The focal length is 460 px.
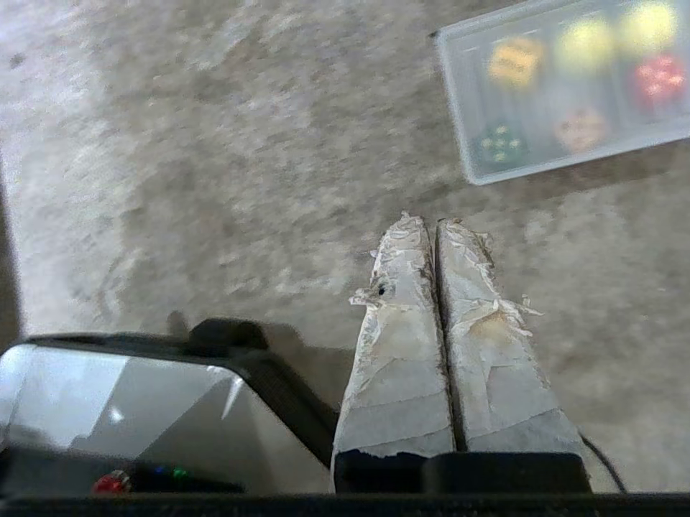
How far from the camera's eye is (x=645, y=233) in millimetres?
527

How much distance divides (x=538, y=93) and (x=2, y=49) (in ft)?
2.840

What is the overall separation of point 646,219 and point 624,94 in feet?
0.498

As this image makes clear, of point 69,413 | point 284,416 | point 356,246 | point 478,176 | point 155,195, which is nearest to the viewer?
point 284,416

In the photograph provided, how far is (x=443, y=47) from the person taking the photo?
52.6 cm

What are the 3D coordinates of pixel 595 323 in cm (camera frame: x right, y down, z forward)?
(31.1, 8.1, 54.5)

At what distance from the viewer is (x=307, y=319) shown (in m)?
0.658

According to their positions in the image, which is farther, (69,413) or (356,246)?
(356,246)

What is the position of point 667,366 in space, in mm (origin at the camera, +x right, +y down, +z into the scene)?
(390, 131, 521)

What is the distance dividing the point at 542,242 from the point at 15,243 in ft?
2.714

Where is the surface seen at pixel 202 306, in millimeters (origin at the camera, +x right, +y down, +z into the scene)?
(-209, 71, 709)

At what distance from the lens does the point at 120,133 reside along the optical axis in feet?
2.484

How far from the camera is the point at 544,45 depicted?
1.681 ft

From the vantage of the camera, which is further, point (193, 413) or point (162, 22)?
point (162, 22)

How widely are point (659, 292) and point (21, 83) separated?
101.3 cm

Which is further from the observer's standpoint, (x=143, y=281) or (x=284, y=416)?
(x=143, y=281)

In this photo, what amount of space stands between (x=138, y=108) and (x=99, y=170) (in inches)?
4.57

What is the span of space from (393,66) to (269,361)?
42.3cm

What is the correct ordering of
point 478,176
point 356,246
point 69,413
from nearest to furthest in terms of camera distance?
point 69,413 → point 478,176 → point 356,246

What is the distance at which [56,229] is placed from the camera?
0.791 meters

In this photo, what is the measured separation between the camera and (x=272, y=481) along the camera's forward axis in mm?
386

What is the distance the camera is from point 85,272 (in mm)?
773

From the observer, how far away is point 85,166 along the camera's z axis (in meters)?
0.776
